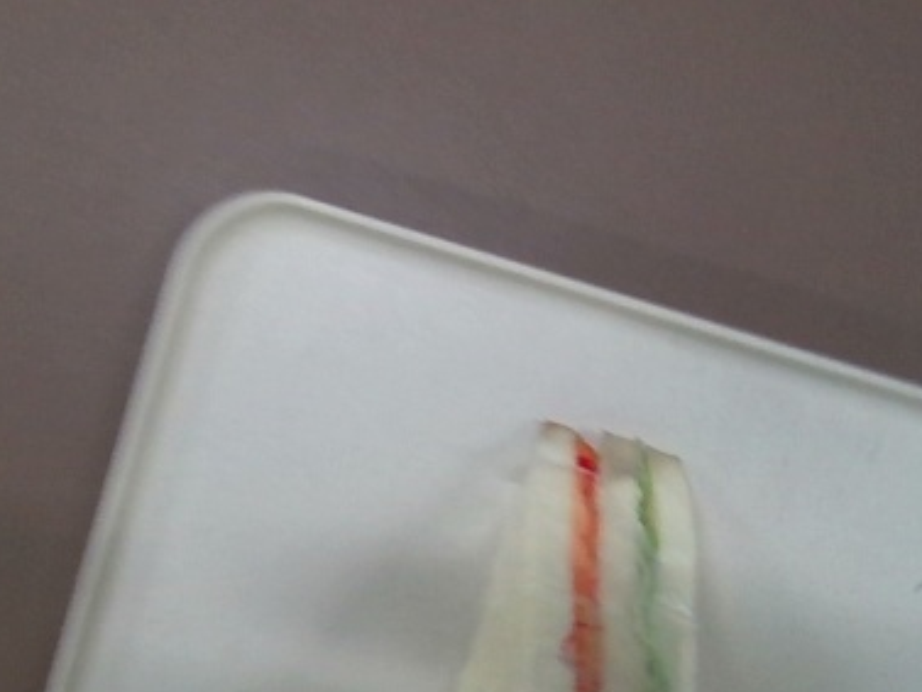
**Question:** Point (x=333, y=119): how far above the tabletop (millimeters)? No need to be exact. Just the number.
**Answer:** 0

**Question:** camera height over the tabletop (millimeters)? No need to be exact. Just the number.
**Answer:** 321

